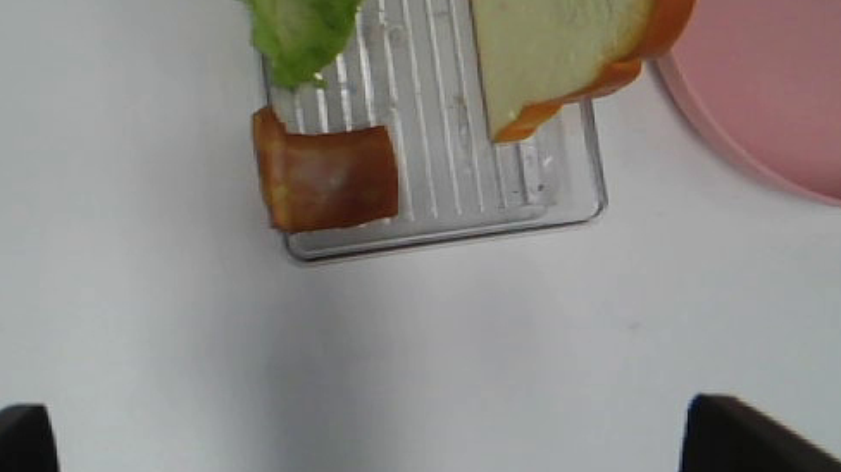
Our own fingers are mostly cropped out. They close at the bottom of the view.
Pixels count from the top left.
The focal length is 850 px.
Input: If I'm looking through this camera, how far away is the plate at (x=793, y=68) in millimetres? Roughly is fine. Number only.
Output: 415
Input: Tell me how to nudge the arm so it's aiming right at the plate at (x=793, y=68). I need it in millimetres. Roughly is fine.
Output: right 211, then up 1
